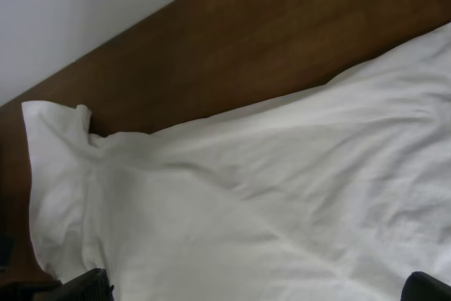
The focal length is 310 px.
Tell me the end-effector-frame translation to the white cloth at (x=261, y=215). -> Right 0.1 in, then down 4.4 in, then forward 8.4 in
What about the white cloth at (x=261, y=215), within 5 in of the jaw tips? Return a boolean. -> False
